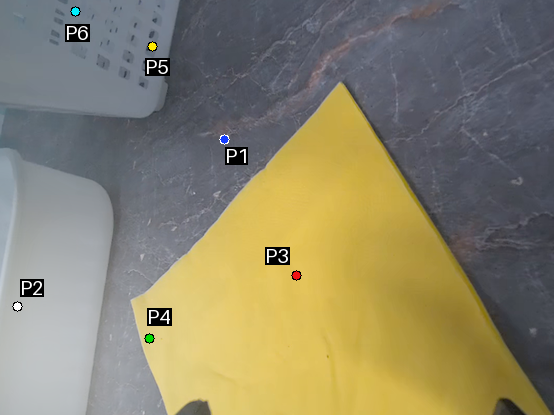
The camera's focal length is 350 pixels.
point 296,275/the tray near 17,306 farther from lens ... tray near 17,306
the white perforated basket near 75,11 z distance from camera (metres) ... 0.227
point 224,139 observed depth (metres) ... 0.232
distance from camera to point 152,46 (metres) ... 0.268
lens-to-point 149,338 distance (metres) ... 0.256
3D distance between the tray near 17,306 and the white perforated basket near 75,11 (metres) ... 0.174
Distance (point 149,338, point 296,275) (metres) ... 0.136
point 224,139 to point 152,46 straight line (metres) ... 0.089
